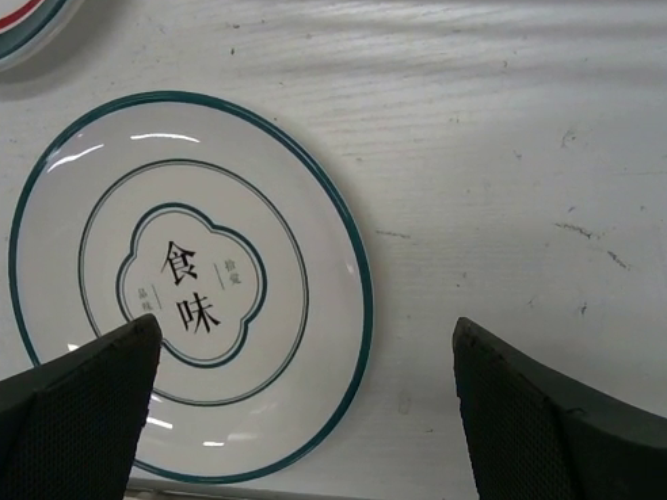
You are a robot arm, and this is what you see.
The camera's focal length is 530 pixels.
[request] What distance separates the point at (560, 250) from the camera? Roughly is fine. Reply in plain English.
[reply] Its depth is about 236 mm.
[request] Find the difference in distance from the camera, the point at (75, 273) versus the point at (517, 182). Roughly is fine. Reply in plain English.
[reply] Close to 63 mm.
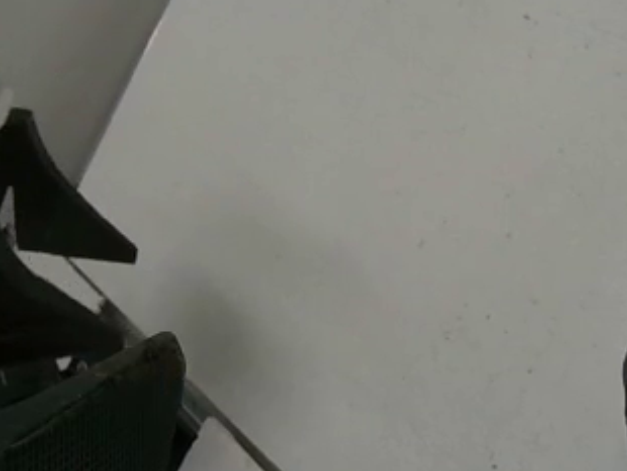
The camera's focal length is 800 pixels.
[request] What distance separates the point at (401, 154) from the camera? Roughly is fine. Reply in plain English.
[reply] Its depth is about 608 mm.
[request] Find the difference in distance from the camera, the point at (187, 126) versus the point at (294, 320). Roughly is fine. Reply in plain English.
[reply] Close to 165 mm.
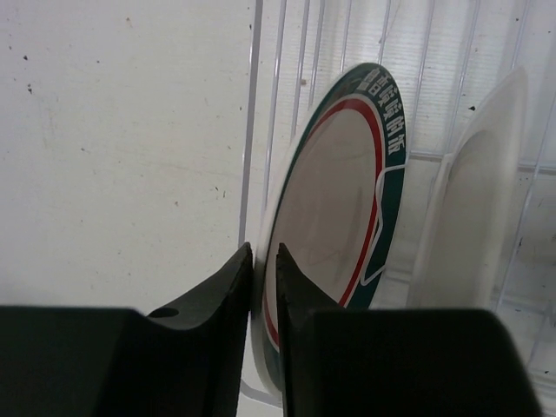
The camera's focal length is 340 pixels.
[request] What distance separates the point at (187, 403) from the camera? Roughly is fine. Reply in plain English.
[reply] Its depth is about 58 mm.
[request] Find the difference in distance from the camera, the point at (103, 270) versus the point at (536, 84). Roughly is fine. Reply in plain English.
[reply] Close to 188 mm.
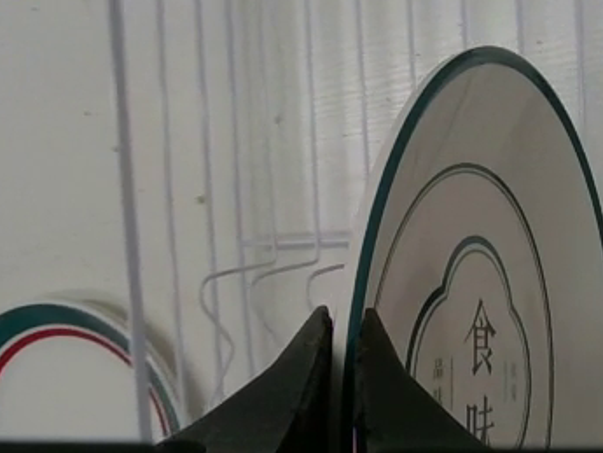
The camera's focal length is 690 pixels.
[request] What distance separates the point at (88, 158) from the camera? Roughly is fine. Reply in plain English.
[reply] Its depth is about 492 mm.
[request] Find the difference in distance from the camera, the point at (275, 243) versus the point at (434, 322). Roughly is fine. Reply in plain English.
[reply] Close to 282 mm.
